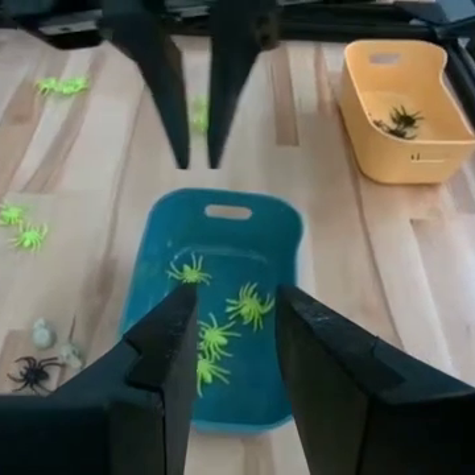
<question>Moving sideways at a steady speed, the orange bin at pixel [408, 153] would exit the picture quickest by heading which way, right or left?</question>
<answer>right</answer>
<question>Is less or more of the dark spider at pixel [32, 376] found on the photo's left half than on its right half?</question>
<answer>more</answer>
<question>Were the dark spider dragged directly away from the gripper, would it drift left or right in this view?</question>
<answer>left</answer>
